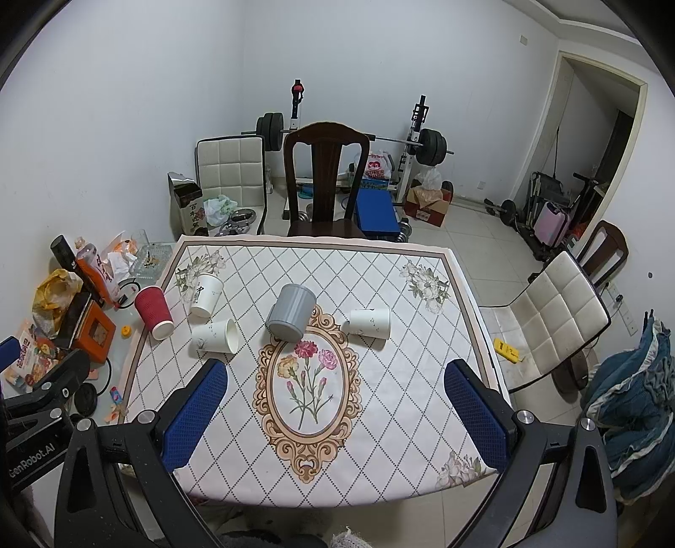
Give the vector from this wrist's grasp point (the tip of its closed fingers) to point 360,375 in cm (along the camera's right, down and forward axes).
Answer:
(5.1, 14.7, 38.2)

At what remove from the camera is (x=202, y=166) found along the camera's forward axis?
1218 millimetres

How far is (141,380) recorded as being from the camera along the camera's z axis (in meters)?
0.432

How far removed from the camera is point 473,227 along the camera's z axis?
227.7 centimetres

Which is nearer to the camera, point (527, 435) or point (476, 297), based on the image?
point (527, 435)

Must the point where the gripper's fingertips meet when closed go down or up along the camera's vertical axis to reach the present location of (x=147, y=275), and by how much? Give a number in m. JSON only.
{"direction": "up", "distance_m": 0.070}

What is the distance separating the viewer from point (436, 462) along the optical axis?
0.393 m

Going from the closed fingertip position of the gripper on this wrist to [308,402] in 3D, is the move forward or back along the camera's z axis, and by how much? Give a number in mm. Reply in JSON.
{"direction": "forward", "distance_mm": 335}

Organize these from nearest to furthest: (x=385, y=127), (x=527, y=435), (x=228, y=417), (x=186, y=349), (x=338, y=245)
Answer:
(x=527, y=435) < (x=228, y=417) < (x=186, y=349) < (x=338, y=245) < (x=385, y=127)

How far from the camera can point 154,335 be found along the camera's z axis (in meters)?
0.471

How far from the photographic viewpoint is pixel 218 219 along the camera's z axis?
1211 millimetres

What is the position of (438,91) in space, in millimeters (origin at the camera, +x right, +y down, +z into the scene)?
(908, -1717, 1677)

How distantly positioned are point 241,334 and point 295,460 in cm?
29.3

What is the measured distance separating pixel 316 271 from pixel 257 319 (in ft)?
0.684

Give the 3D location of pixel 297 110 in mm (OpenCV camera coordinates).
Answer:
(-292, -1347, 1650)

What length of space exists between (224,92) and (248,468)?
2.032 metres

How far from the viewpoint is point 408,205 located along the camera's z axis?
2.160 m

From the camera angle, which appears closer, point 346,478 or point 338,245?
point 346,478

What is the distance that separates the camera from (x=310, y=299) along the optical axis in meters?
0.550

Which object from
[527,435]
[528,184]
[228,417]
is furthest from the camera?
[528,184]

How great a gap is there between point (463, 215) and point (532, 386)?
6.450 feet

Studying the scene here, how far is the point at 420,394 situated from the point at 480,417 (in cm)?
46.9

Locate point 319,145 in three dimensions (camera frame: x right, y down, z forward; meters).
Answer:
(-0.080, -0.679, 1.120)

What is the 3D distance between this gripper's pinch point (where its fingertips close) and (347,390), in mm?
398

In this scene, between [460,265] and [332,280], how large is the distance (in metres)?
1.551

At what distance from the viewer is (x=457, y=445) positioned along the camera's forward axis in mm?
415

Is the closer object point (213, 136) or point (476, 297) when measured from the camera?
point (213, 136)
